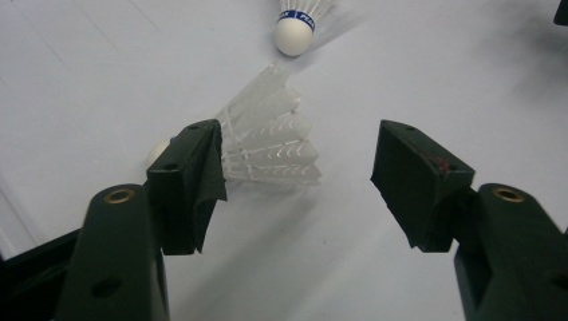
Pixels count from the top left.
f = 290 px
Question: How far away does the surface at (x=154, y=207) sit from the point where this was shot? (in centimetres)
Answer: 8 centimetres

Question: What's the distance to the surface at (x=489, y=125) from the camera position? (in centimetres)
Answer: 21 centimetres

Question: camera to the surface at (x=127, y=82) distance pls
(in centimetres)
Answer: 18 centimetres

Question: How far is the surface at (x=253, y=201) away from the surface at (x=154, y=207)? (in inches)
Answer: 3 inches

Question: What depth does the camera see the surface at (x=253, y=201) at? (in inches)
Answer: 6 inches

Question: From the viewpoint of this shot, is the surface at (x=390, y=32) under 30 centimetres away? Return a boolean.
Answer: True

